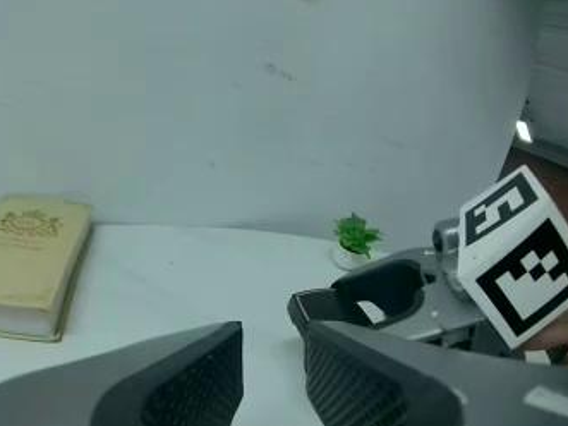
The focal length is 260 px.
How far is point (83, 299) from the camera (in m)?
0.247
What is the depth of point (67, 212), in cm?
31.1
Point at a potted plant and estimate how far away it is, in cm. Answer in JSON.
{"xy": [357, 236], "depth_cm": 47.8}
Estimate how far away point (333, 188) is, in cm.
64.1
